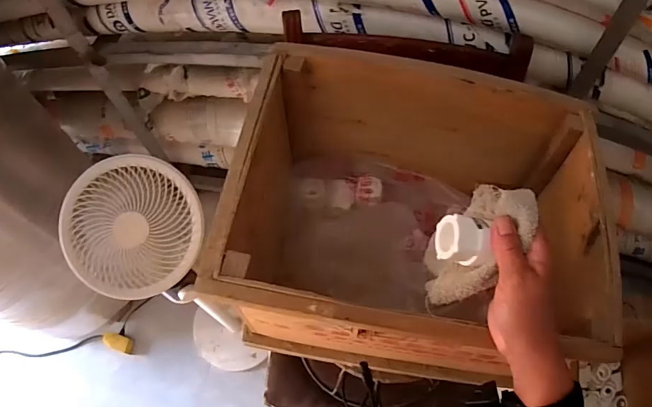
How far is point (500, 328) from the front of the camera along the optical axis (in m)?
0.312

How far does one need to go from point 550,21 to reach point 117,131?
3.818 feet

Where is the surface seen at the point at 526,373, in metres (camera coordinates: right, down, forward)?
(0.161, 0.127, 0.300)

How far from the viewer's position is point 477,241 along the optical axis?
33.5cm

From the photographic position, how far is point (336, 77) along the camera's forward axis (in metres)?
0.526

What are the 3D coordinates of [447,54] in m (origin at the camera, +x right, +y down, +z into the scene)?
(0.198, -0.247, 0.668)

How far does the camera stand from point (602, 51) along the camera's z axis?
587mm

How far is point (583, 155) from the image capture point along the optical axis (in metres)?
0.464

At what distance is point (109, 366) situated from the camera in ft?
4.061

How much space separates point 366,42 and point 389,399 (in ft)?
2.151

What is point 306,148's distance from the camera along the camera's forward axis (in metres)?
0.643

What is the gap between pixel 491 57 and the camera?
66.2 centimetres

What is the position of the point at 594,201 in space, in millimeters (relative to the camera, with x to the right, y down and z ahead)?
(300, -14, 425)

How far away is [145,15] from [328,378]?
0.818 meters

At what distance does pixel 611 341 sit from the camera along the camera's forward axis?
337mm
